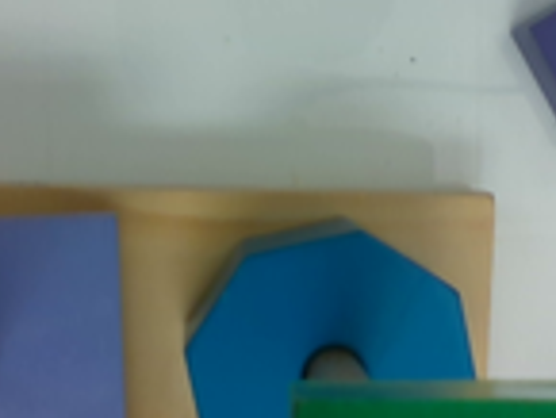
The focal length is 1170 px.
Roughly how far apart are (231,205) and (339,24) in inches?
2.42

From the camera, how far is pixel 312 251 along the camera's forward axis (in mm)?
290

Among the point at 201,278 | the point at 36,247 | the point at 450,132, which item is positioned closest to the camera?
the point at 36,247

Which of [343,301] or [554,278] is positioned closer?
[343,301]

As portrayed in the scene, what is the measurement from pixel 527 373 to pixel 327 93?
0.102 meters

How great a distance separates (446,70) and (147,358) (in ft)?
0.385

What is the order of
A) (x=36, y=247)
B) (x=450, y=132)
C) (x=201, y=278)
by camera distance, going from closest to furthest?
(x=36, y=247)
(x=201, y=278)
(x=450, y=132)

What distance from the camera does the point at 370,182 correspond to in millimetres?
338

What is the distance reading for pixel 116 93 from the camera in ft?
1.080

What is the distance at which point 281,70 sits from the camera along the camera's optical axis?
0.332 metres

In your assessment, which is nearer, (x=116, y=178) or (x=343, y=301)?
(x=343, y=301)

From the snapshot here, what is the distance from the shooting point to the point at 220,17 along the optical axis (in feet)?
1.080

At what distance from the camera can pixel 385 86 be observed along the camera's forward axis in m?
0.336

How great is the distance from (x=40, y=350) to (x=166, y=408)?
0.049 metres

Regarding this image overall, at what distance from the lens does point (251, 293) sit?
289mm

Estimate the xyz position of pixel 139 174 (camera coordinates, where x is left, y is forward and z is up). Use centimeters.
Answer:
(3.9, 33.2, 1.0)

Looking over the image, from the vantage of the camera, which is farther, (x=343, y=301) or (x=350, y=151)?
(x=350, y=151)

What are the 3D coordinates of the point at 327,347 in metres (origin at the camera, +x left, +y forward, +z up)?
(-0.012, 0.292, -0.034)

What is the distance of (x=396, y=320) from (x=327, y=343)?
0.018 m

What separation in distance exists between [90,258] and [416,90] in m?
0.110

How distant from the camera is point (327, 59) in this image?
1.093 feet

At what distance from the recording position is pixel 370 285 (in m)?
0.291

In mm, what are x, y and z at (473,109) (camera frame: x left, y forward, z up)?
(-56, 339, 29)
